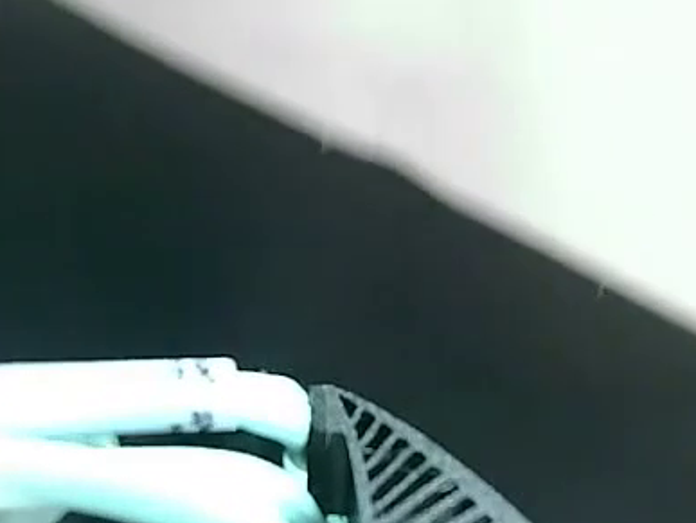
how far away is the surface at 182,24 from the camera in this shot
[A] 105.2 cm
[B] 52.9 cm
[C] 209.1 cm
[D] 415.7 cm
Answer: [B]
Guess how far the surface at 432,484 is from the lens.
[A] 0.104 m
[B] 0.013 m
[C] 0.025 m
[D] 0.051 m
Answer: [A]
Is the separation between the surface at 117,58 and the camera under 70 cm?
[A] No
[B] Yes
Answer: [B]
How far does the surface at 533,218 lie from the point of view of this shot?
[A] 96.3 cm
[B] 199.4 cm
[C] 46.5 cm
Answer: [C]
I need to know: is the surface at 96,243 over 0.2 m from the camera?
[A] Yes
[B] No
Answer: [A]
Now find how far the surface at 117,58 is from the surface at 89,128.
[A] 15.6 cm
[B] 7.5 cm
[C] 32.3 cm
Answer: [B]
